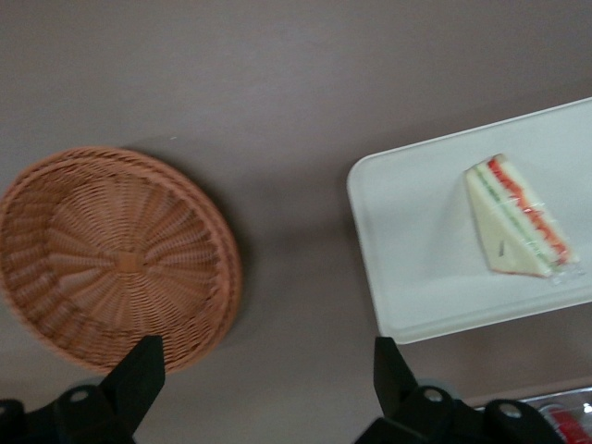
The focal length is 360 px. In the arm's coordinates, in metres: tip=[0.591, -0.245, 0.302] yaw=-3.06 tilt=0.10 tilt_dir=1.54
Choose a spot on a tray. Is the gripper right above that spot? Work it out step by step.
Tray: at (435, 287)
Going straight down, the gripper lands at: (289, 208)
Gap right in the picture ~ 0.193 m
Gap up in the picture ~ -0.109 m
Picture right, in the arm's axes = (cos(yaw), sin(yaw)) = (cos(-3.06), sin(-3.06)) = (-0.997, -0.082)
Picture up, in the arm's axes = (-sin(yaw), cos(yaw)) = (0.082, -0.997)
Move = gap right * picture right + gap up * picture up = 0.193 * (-0.997, -0.082) + (-0.109) * (0.082, -0.997) = (-0.201, 0.093) m
Target = tip + move = (0.591, -0.245) + (-0.201, 0.093) = (0.390, -0.152) m
Length of the move = sqrt((-0.201)**2 + 0.093**2) = 0.221 m
Lined up (within 0.02 m)? 0.221 >= 0.02, so no
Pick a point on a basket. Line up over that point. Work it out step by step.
Basket: at (120, 253)
Going straight down, the gripper lands at: (289, 208)
Gap right in the picture ~ -0.215 m
Gap up in the picture ~ -0.056 m
Picture right, in the arm's axes = (cos(yaw), sin(yaw)) = (cos(-3.06), sin(-3.06)) = (-0.997, -0.082)
Picture up, in the arm's axes = (-sin(yaw), cos(yaw)) = (0.082, -0.997)
Move = gap right * picture right + gap up * picture up = -0.215 * (-0.997, -0.082) + (-0.056) * (0.082, -0.997) = (0.210, 0.073) m
Target = tip + move = (0.591, -0.245) + (0.210, 0.073) = (0.801, -0.172) m
Length of the move = sqrt(0.210**2 + 0.073**2) = 0.222 m
Lined up already (within 0.02 m)? 0.222 >= 0.02, so no
